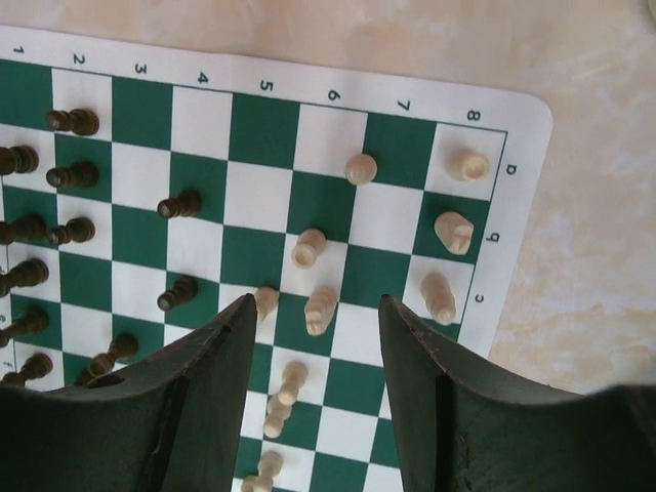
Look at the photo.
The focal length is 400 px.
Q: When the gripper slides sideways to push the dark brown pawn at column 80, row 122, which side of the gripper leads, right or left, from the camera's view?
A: left
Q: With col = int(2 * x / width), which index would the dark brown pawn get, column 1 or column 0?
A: column 0
